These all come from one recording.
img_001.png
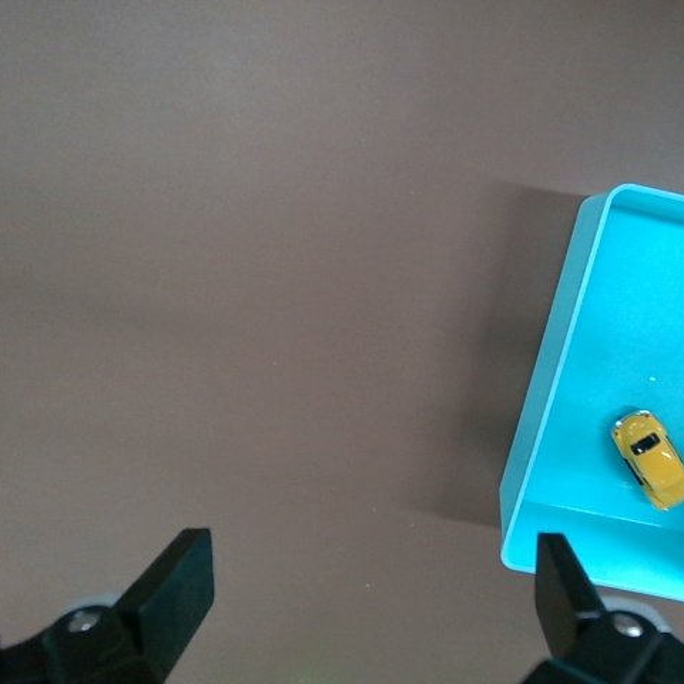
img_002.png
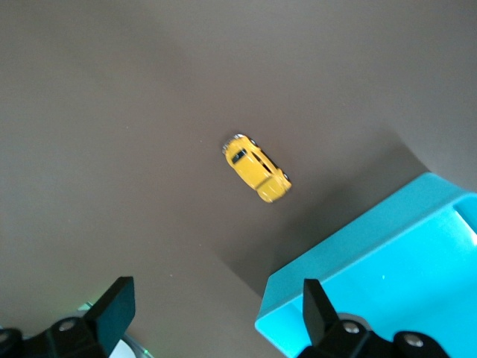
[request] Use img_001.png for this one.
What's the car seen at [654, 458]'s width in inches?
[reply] A grasp on the car seen at [654, 458] requires a jaw opening of about 1.7 inches.
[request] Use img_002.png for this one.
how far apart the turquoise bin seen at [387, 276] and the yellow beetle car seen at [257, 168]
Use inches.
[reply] The vector from the turquoise bin seen at [387, 276] to the yellow beetle car seen at [257, 168] has a length of 10.9 inches.
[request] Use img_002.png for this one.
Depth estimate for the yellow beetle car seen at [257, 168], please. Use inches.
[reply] The yellow beetle car seen at [257, 168] has a depth from the camera of 16.0 inches.
